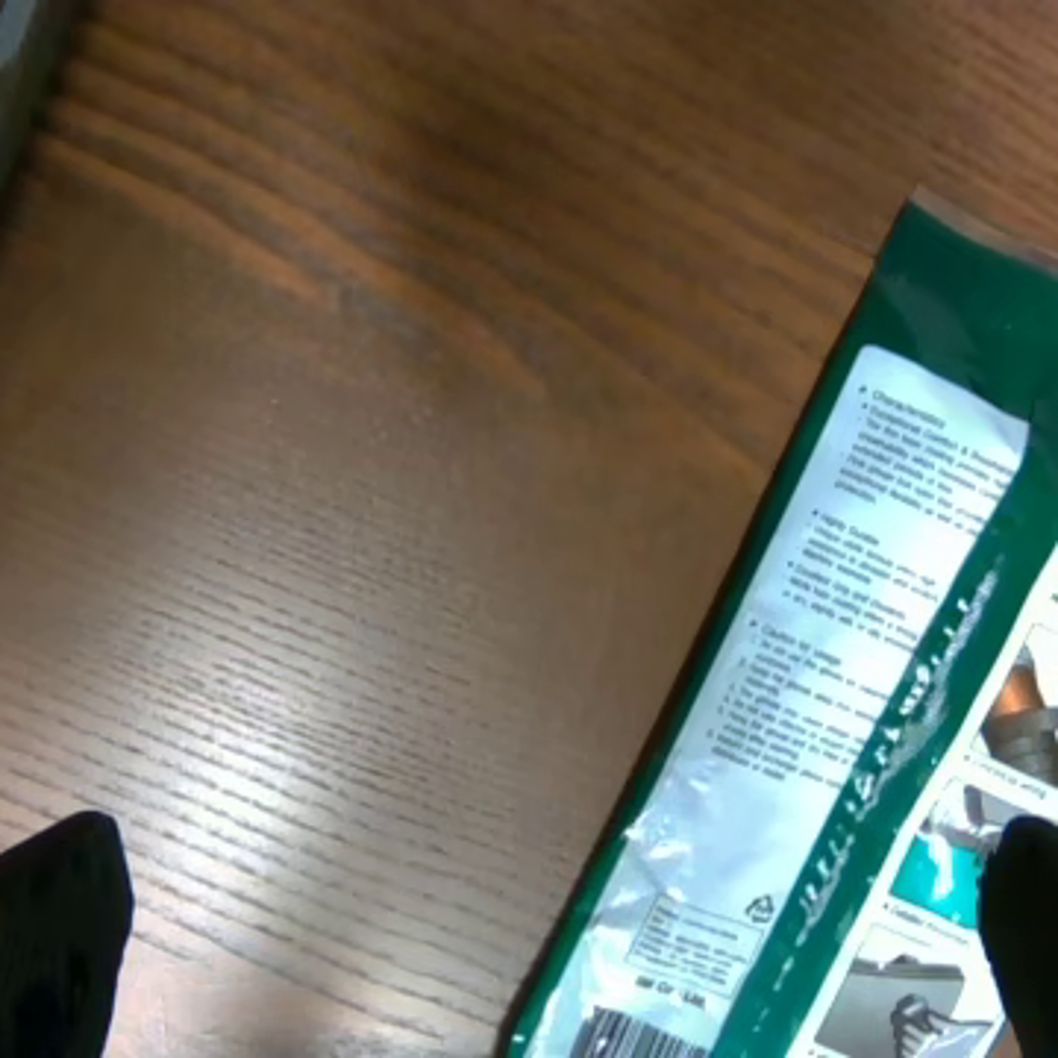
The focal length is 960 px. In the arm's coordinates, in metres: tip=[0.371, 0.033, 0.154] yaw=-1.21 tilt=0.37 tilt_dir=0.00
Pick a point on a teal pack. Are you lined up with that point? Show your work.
Teal pack: at (1041, 468)
Going straight down, the gripper lands at: (461, 592)
Gap right in the picture ≈ 0.154 m
Gap up in the picture ≈ 0.035 m
Picture right, in the arm's axes = (cos(yaw), sin(yaw)) = (cos(-1.21), sin(-1.21)) = (0.353, -0.936)
Picture up, in the arm's axes = (-sin(yaw), cos(yaw)) = (0.936, 0.353)
Move = gap right × picture right + gap up × picture up = 0.154 × (0.353, -0.936) + 0.035 × (0.936, 0.353) = (0.087, -0.132) m
Target = tip + move = (0.371, 0.033) + (0.087, -0.132) = (0.458, -0.099) m
Length of the move = √(0.087² + (-0.132)²) = 0.158 m
Lined up (within 0.02 m)? 0.158 ≥ 0.02, so no
